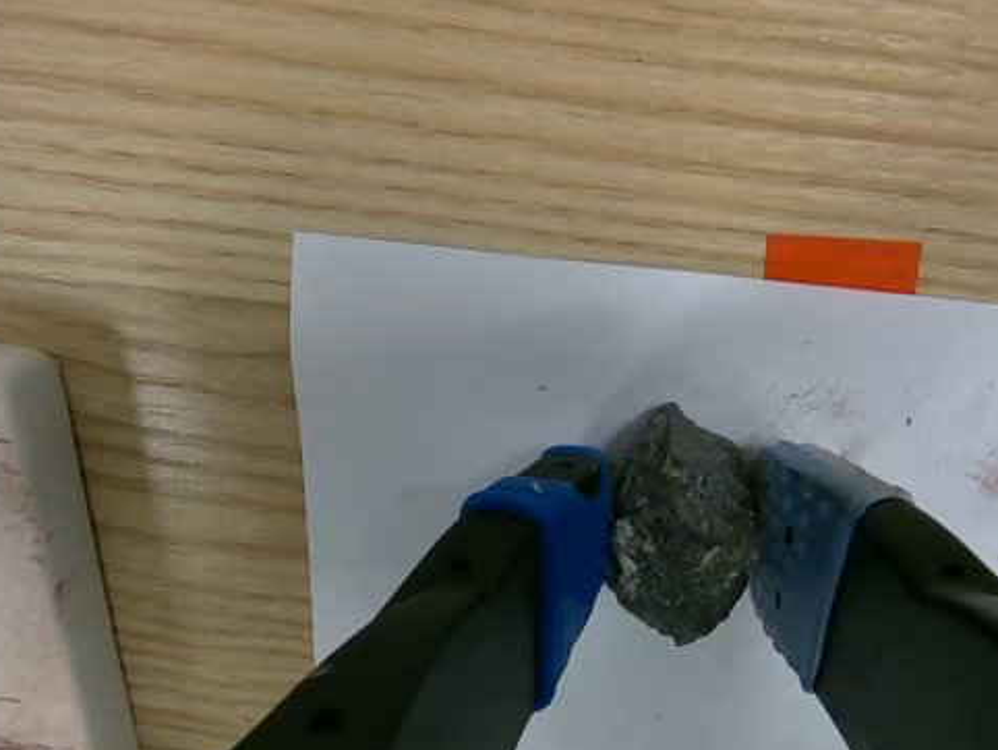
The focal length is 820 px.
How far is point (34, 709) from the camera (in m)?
0.124
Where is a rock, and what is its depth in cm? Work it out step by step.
Pixel: (686, 510)
Edges: (615, 520), (756, 531)
Apparent span = sqrt((756 - 615)^2 + (531 - 520)^2) = 141 px
Actual span: about 2.2 cm
Distance = focal length * actual span / apparent span = 820 * 2.2 / 141 = 12.8 cm
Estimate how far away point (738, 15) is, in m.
0.097
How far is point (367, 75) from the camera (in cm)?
10.0
